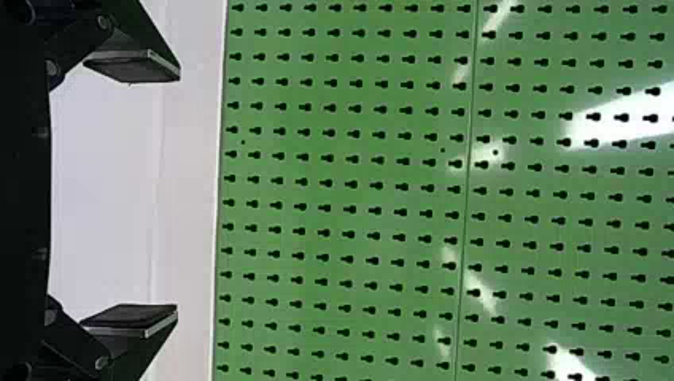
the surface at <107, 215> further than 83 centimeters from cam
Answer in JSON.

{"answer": false}

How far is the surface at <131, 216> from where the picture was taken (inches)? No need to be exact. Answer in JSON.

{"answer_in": 18}

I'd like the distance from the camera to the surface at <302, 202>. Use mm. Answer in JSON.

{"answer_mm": 696}

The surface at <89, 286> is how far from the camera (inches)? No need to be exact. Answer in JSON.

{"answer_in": 15}

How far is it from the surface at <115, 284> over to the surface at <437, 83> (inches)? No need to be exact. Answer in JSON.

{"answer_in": 25}

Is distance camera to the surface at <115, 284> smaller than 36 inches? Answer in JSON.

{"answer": true}

